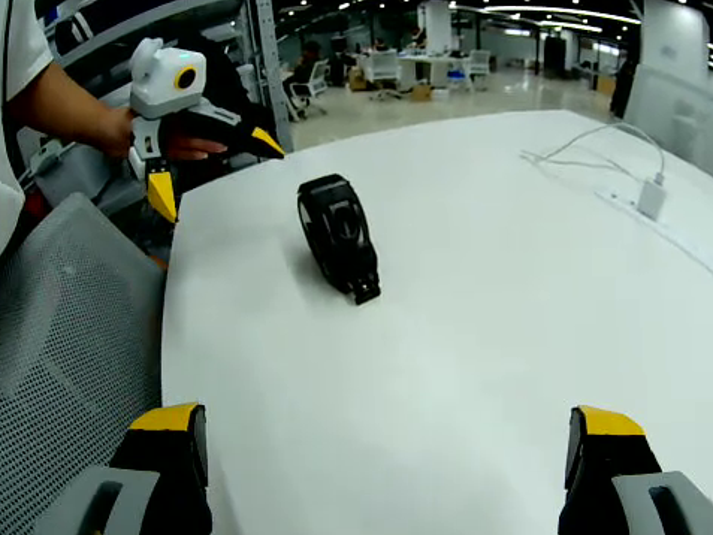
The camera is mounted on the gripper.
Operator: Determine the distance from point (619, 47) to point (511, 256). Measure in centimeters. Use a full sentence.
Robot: Point (619, 47) and point (511, 256) are 589.7 centimeters apart.
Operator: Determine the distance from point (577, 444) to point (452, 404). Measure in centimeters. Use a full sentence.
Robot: Point (577, 444) and point (452, 404) are 10.9 centimeters apart.
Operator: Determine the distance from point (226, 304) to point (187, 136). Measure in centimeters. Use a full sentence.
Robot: Point (226, 304) and point (187, 136) are 18.7 centimeters apart.
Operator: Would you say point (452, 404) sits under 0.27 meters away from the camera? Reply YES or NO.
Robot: YES
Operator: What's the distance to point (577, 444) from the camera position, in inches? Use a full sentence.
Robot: Along the camera's viewing axis, point (577, 444) is 2.8 inches out.
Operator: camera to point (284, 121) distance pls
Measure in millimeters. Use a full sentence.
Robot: In this image, the depth of point (284, 121) is roughly 1020 millimeters.
